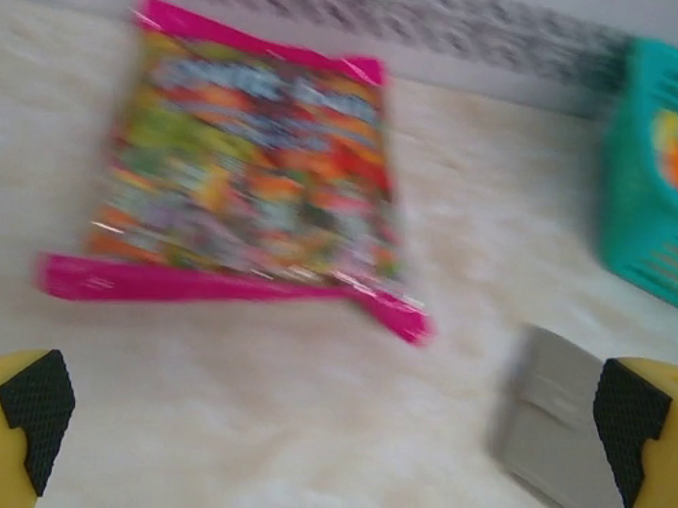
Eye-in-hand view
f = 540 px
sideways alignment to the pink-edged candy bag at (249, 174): Left 5.0 centimetres.
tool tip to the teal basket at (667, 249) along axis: 25.6 centimetres.
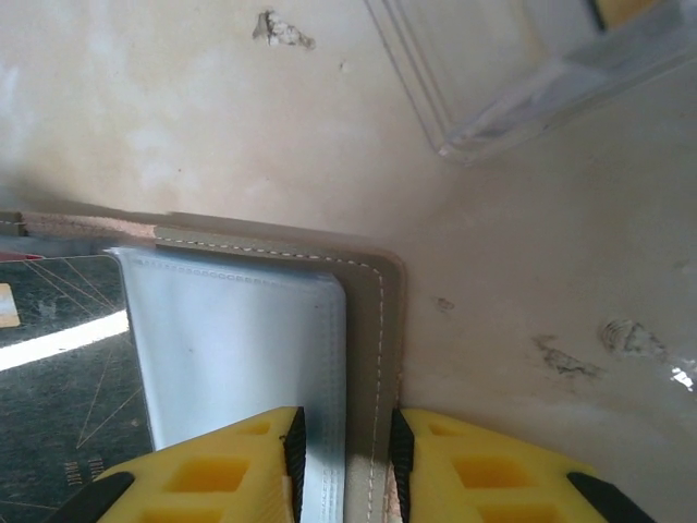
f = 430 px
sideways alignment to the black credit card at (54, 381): Left 7.6 centimetres.
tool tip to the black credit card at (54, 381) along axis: 1.7 centimetres.
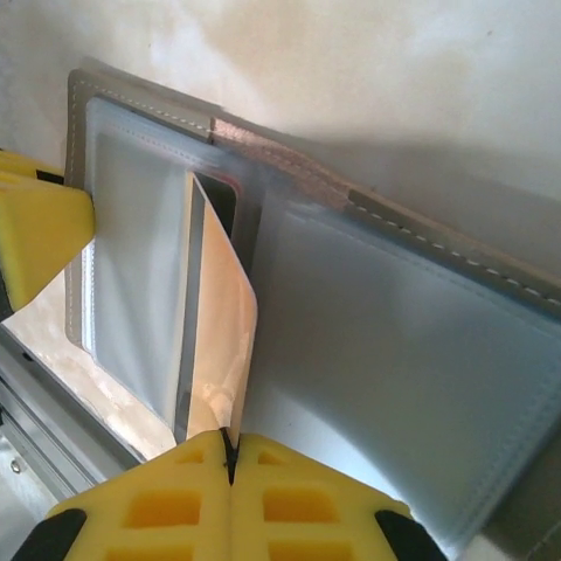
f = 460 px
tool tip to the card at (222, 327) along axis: 2.7 centimetres.
